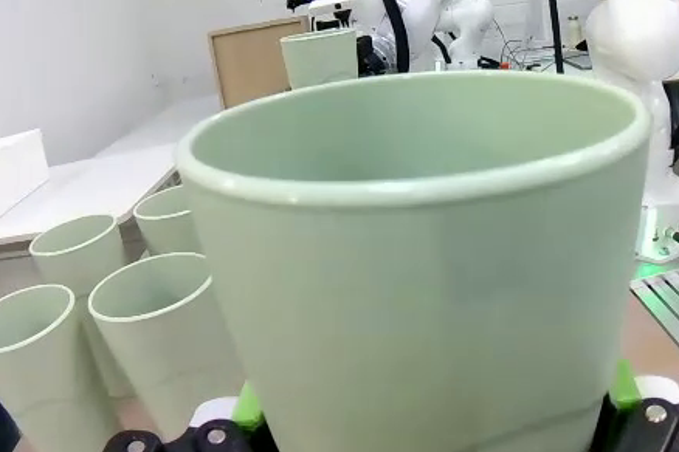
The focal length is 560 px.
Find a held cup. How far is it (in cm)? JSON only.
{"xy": [425, 285], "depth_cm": 6.5}
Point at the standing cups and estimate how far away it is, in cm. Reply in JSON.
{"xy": [45, 384], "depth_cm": 28.6}
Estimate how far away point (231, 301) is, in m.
0.079
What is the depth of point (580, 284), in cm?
7.2
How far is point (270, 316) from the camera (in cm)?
7.4
